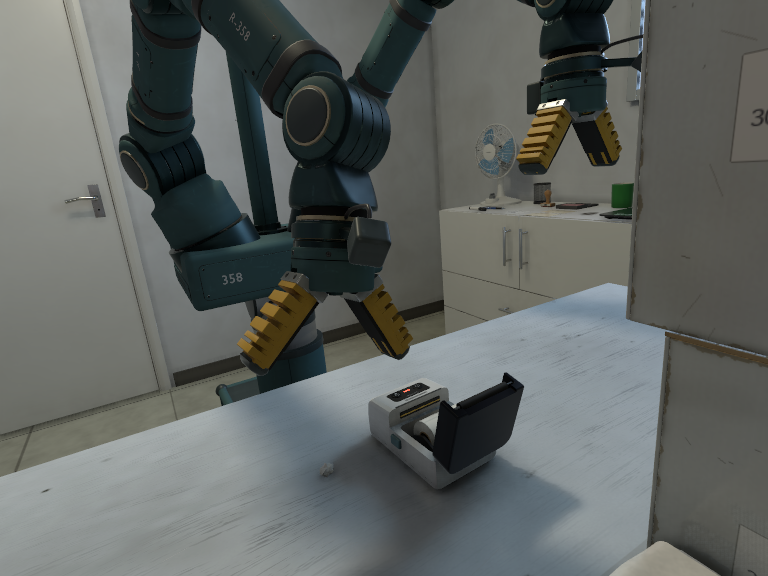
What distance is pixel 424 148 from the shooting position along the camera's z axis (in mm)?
2883

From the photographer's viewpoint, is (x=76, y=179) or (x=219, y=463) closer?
(x=219, y=463)

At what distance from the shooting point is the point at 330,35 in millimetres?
2444

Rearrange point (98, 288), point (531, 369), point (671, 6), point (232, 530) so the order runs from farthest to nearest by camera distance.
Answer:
point (98, 288) → point (531, 369) → point (232, 530) → point (671, 6)

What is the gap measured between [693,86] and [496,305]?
190.6 centimetres

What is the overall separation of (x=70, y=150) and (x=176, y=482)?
2084mm

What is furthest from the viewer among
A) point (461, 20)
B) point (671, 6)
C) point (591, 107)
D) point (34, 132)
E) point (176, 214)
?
point (461, 20)

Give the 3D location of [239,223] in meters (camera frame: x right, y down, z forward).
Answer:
(-0.269, -0.120, 0.825)

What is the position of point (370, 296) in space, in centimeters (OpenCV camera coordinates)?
(-1.1, 0.7, 37.4)

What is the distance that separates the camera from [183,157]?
77.1 cm

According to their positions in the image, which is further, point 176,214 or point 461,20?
point 461,20

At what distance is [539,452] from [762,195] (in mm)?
338

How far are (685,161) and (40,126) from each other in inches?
95.68

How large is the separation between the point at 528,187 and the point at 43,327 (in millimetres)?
2467

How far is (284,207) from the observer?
2.498 m

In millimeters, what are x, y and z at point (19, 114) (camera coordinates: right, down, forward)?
(-1537, -732, 1865)

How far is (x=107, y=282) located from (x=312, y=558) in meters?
2.209

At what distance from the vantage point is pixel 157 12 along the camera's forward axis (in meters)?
0.498

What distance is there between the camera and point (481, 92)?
249.3cm

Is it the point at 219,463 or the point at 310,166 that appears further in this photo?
the point at 219,463

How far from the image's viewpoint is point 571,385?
58.1cm

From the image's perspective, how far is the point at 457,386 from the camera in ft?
1.985

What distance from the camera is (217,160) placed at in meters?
2.279
